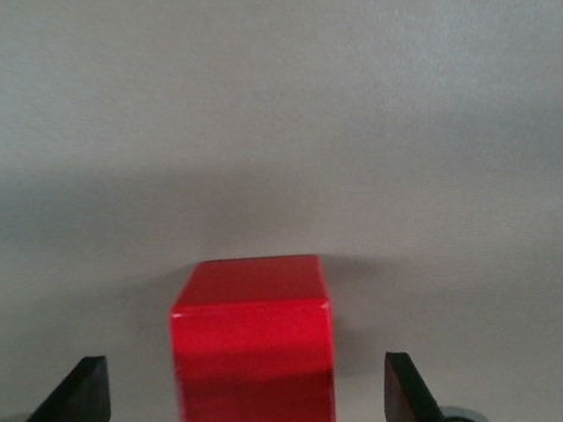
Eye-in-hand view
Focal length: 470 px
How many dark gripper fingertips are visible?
Two dark gripper fingertips are visible.
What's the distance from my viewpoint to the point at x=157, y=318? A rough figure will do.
roughly 7 inches
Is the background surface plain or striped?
Plain
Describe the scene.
A red block sits near the bottom center of the view against a plain grey surface. A dark gripper fingertip shows on each side of it, and soft shadows fall across the surface.
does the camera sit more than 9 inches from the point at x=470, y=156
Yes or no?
no
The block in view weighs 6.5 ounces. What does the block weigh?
6.5 ounces
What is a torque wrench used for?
A torque wrench is used to tighten bolts or nuts to a set torque.
